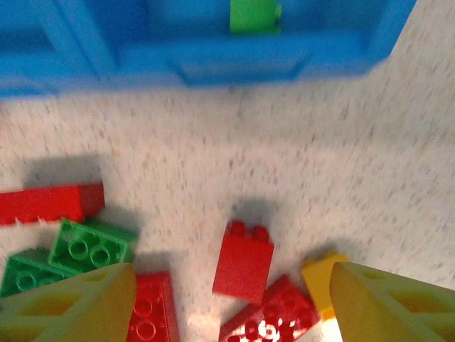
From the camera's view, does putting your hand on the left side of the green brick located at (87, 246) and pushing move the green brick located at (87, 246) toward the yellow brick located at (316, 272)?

yes

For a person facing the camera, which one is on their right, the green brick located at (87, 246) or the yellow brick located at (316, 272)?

the green brick

